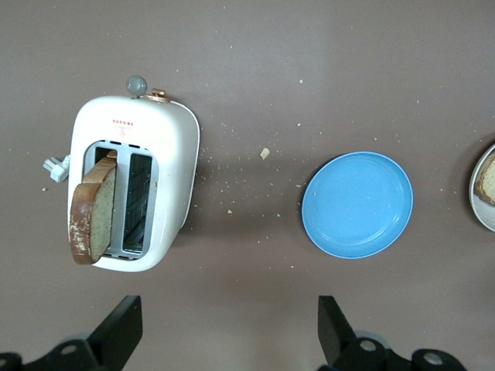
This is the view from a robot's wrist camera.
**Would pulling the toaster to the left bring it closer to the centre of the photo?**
no

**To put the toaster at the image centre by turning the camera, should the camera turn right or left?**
left

